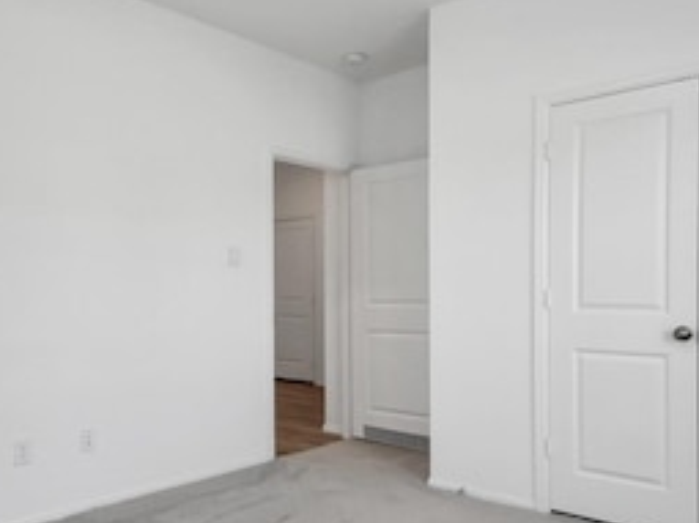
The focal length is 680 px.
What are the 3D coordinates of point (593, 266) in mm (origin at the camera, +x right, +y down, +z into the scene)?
(1142, 33, 3300)

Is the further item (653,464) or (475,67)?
(475,67)

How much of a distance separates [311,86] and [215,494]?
2.79 m

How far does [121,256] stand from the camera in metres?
3.55

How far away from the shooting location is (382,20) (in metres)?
4.05

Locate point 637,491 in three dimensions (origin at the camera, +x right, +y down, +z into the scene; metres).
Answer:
(1.30, 1.06, 3.16)

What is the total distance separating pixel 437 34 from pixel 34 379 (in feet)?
9.14

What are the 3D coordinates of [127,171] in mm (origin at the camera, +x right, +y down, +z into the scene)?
(-1208, -481, 3594)

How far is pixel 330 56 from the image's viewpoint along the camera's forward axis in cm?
463

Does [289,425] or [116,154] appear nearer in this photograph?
[116,154]

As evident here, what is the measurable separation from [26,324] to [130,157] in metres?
1.05

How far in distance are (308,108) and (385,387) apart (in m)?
2.07

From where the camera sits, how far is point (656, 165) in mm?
3131

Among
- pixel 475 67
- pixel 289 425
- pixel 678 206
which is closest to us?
pixel 678 206

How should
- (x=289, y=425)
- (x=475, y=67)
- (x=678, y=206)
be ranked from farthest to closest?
(x=289, y=425) > (x=475, y=67) > (x=678, y=206)

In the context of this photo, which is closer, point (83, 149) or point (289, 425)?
point (83, 149)

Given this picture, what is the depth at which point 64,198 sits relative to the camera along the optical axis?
3.29 meters

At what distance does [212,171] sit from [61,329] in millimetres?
1332

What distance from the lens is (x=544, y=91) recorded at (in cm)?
345

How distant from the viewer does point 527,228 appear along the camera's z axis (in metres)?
3.49

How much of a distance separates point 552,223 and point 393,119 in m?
1.90

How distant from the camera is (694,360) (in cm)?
302

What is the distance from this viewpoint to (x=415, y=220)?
4785mm
